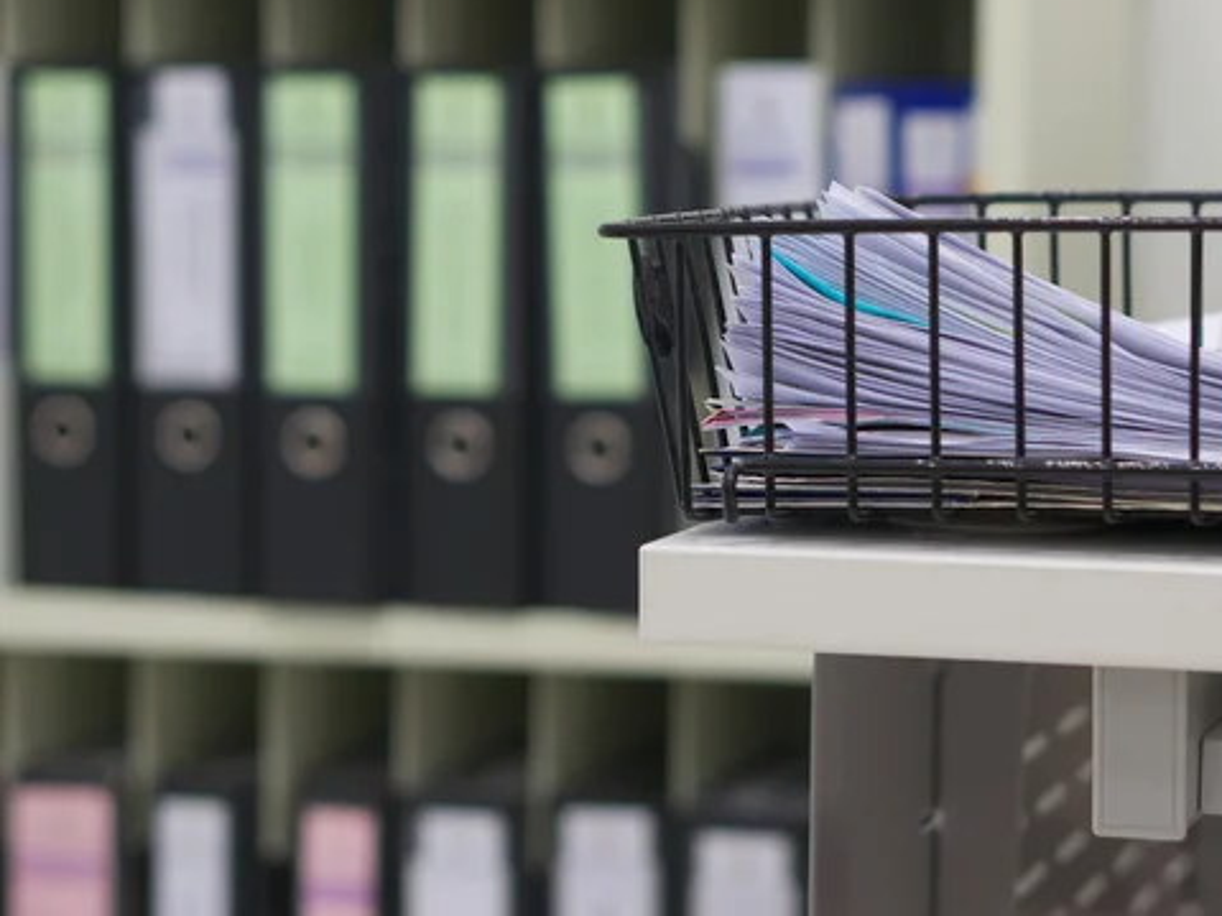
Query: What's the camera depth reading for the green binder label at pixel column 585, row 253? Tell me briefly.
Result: Roughly 7.4 ft from the viewpoint.
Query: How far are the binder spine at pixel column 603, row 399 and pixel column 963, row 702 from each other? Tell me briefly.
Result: roughly 2.8 ft
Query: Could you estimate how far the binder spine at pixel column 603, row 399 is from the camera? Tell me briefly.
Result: 7.5 ft or so.
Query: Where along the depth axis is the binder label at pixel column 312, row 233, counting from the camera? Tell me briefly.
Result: It's about 7.6 ft away.
